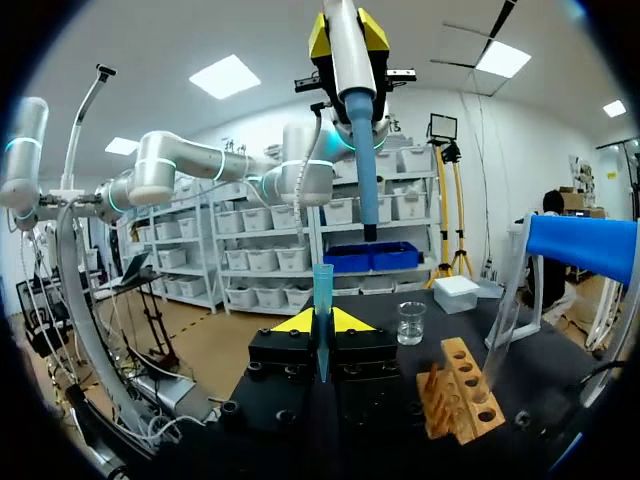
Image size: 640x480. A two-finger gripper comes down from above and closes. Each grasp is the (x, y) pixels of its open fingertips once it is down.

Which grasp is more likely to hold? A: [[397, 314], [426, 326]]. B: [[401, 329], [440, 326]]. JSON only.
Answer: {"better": "A", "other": "slips"}

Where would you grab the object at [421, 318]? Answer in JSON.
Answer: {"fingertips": [[392, 320], [429, 319]]}

